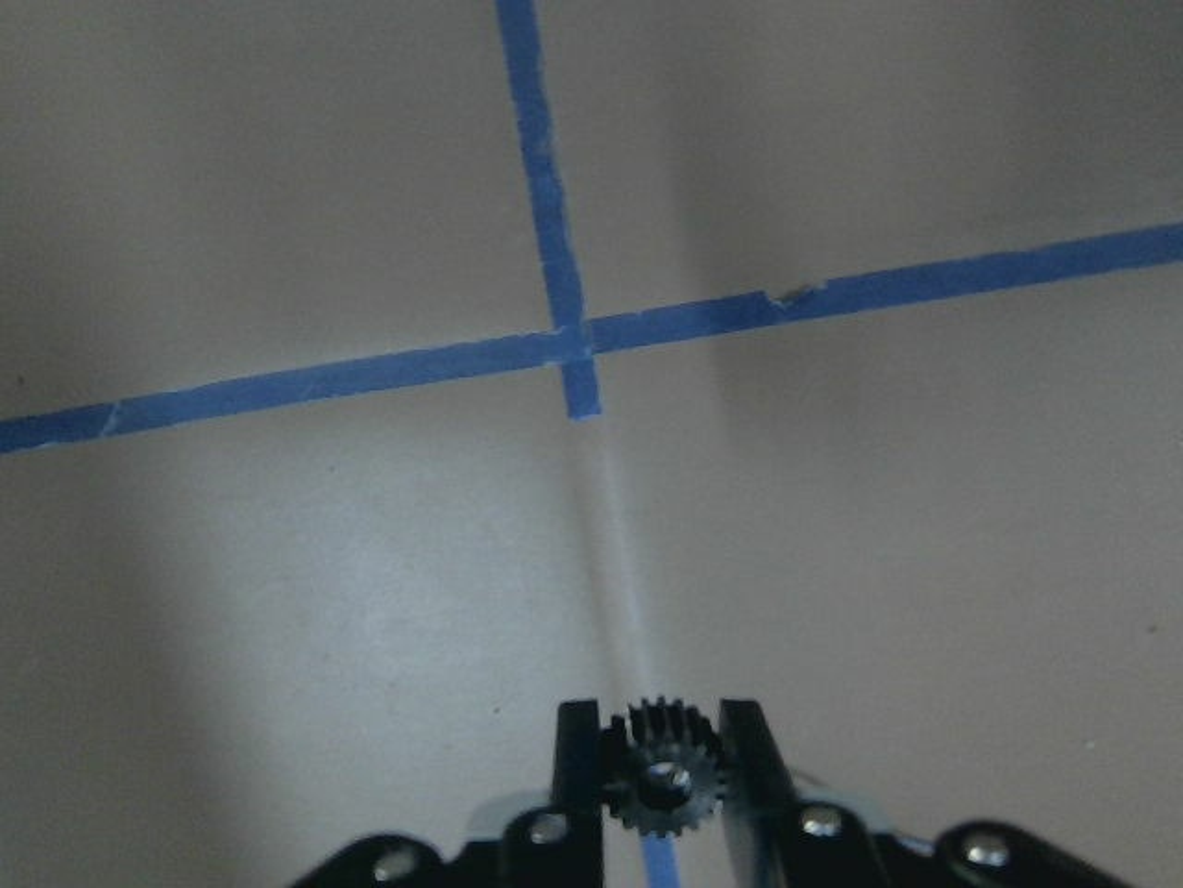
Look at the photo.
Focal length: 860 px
Give your best guess for how wide the gear is. Give it in inches.
Answer: about 0.7 inches
What's the distance from my viewpoint to the gear? Give it in inches.
Answer: about 5.4 inches
